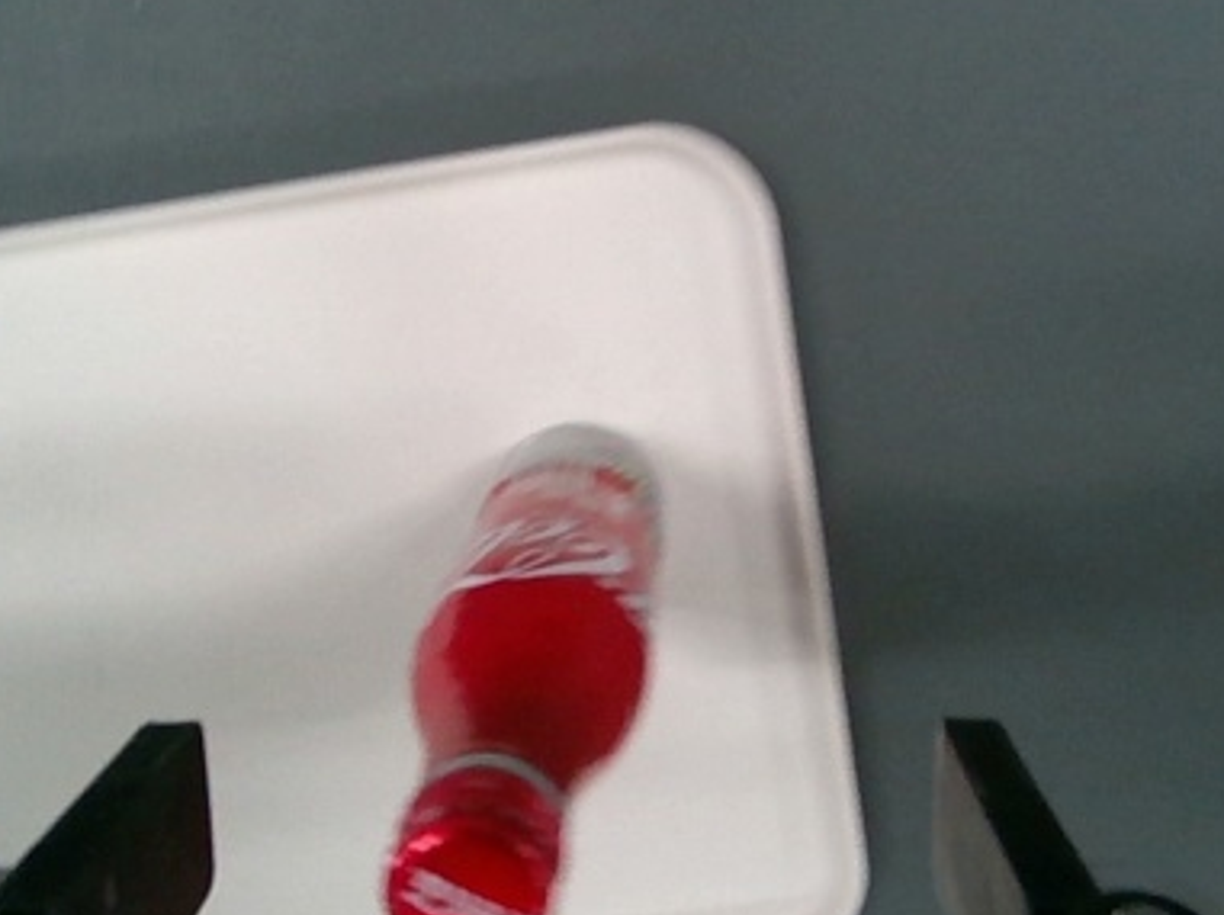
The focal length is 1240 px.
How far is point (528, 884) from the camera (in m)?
0.203
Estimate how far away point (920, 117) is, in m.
0.351
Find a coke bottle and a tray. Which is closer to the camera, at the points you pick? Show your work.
Coke bottle: pixel (534, 675), depth ≈ 24.4 cm
Tray: pixel (78, 479), depth ≈ 37.4 cm
Compare the depths: 24.4 < 37.4
Closer to the camera: coke bottle
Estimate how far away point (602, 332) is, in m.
0.362
